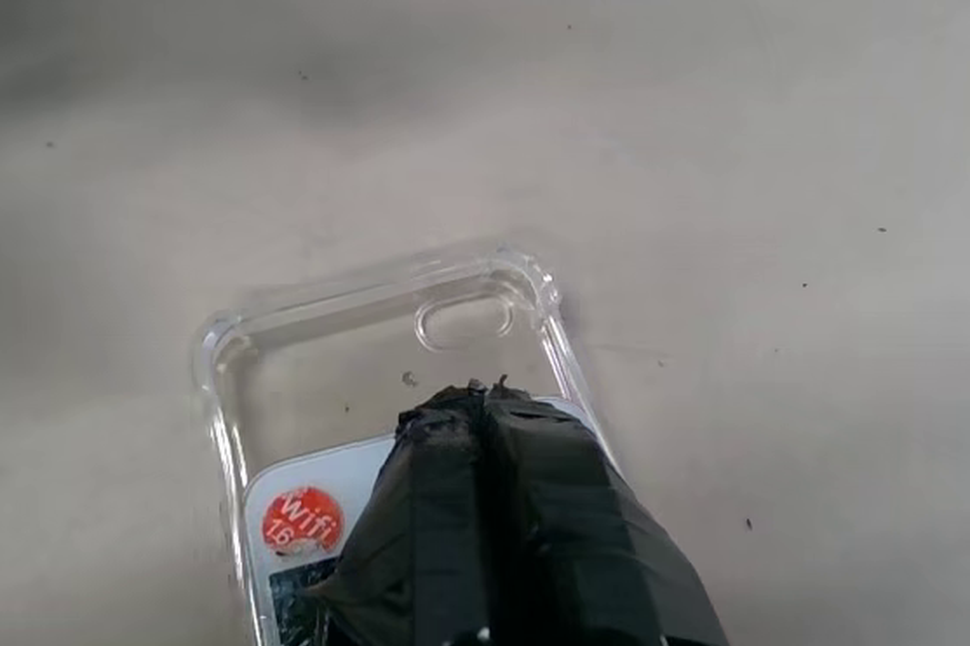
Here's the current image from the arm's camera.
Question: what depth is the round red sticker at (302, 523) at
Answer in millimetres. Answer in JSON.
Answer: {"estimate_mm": 92}

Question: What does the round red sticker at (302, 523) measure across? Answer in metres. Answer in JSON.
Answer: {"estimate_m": 0.011}

